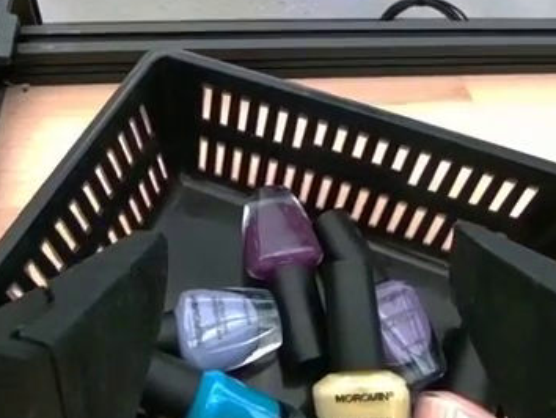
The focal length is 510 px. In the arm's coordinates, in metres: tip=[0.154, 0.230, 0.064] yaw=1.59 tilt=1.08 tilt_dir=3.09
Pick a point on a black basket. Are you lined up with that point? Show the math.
Black basket: pixel (384, 121)
Going straight down, the gripper lands at: (270, 343)
Offset right in the image ≈ 0.031 m
Offset up in the image ≈ 0.055 m
Image right, in the arm's axes = (cos(yaw), sin(yaw)) = (cos(1.59), sin(1.59)) = (-0.019, 1.000)
Image up, in the arm's axes = (-sin(yaw), cos(yaw)) = (-1.000, -0.019)
Move = offset right · image right + offset up · image up = 0.031 · (-0.019, 1.000) + 0.055 · (-1.000, -0.019) = (-0.056, 0.030) m
New position = tip + move = (0.154, 0.230) + (-0.056, 0.030) = (0.098, 0.260) m
Distance to move = √((-0.056)² + 0.030²) = 0.064 m
Lined up (within 0.02 m)? 0.064 ≥ 0.02, so no
